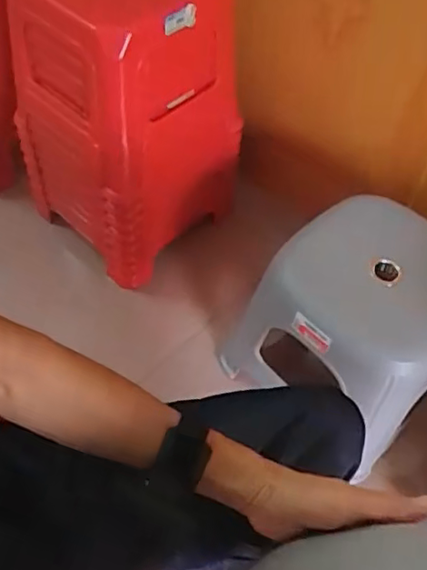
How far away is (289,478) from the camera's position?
0.435 metres

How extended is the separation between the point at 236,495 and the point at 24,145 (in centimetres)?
78.3

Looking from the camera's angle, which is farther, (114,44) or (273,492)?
(114,44)

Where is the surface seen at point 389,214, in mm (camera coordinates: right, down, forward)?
(256, -104, 856)

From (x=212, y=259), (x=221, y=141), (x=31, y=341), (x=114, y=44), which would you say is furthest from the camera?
(x=212, y=259)

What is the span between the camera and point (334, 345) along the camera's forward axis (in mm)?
762

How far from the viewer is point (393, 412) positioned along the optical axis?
77.5 cm

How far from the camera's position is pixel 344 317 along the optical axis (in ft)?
2.716

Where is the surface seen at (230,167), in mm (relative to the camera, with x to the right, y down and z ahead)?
(32, -225, 1111)

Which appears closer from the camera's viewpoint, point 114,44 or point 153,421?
point 153,421

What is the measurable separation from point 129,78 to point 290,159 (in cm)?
52.6

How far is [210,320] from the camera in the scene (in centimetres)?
106.8

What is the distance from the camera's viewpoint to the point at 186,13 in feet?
2.526

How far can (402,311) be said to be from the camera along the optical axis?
80.9 cm

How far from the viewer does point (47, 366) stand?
419 mm

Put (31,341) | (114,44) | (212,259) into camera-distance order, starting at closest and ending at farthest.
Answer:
1. (31,341)
2. (114,44)
3. (212,259)

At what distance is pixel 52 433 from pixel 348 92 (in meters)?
0.985

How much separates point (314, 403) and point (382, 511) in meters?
0.146

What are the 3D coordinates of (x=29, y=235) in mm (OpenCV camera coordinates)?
(-358, -97, 1115)

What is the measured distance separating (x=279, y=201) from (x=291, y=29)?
1.125 ft

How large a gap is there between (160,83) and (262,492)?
609 millimetres

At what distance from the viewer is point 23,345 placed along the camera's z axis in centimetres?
41.4

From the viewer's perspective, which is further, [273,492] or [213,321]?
[213,321]
